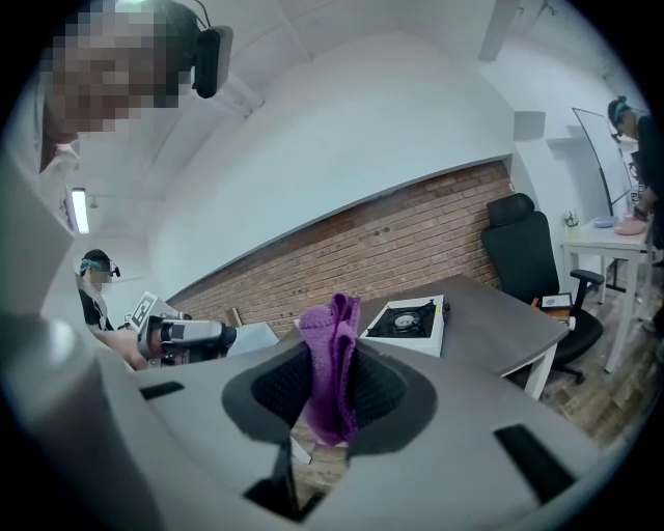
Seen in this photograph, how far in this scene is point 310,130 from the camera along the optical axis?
0.965m

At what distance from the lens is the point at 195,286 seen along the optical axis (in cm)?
187.9

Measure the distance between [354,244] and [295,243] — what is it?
1.590 feet

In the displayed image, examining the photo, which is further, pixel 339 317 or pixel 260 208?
pixel 260 208

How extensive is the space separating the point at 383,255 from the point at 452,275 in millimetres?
510

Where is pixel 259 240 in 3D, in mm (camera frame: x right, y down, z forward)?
(-566, -183, 1198)

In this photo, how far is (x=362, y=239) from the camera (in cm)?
108.9

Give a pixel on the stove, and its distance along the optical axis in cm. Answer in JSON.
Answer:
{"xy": [410, 319], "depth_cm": 50.4}

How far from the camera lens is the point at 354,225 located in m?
1.096

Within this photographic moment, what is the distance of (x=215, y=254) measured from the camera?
4.645 feet

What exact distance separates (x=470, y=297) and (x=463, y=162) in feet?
2.662

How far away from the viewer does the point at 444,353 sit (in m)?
0.371

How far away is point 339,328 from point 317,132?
4.322 ft

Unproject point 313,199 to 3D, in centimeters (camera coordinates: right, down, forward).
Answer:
(-11.0, -43.0, 102.1)

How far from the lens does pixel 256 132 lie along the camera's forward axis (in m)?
1.106

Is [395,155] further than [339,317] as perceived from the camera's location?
Yes

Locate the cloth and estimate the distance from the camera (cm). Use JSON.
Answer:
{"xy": [335, 357], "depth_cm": 9.0}

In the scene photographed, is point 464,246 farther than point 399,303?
Yes

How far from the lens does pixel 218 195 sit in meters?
1.314

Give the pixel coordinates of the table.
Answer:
[499, 310]
